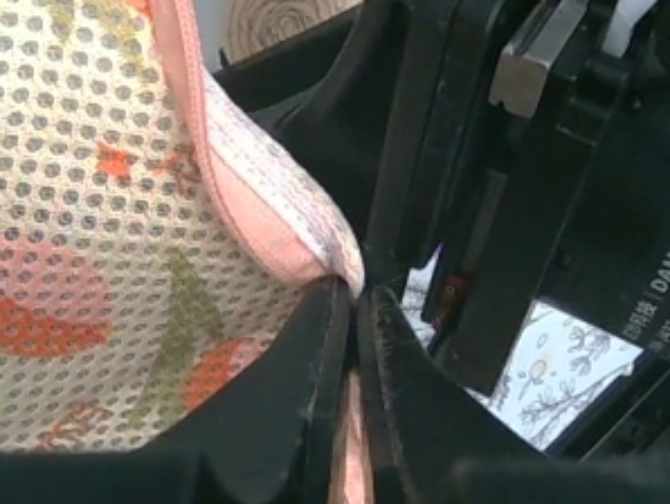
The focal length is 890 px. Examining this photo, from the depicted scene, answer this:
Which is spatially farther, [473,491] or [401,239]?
[401,239]

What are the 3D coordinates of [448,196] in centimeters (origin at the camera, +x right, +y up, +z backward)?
(1.8, 0.9, -13.5)

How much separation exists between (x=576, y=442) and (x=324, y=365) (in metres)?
0.34

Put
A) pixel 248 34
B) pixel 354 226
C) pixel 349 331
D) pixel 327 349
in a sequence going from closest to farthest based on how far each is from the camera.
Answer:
pixel 327 349 → pixel 349 331 → pixel 354 226 → pixel 248 34

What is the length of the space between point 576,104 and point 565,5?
16 mm

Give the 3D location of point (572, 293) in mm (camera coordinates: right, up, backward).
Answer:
(42, -7, -154)

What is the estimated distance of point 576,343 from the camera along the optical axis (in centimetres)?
38.3

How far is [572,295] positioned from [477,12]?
0.06 meters

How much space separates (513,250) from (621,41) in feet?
0.12

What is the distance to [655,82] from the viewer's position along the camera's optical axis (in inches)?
5.40

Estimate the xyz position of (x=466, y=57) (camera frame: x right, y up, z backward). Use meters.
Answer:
(0.017, 0.025, -0.114)

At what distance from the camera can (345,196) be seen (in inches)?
6.15

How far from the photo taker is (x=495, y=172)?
0.14 meters

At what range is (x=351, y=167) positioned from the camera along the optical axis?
15.1cm

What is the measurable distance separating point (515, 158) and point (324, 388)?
5.0cm

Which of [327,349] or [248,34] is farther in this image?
[248,34]

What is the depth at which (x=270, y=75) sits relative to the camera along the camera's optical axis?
21.7 cm

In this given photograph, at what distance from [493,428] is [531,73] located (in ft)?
0.16

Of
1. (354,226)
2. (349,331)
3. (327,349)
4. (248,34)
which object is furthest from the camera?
(248,34)

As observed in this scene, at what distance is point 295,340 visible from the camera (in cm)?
11.4

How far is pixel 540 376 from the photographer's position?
0.38 meters

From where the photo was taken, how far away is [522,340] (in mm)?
360

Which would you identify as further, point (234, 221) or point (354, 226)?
point (354, 226)
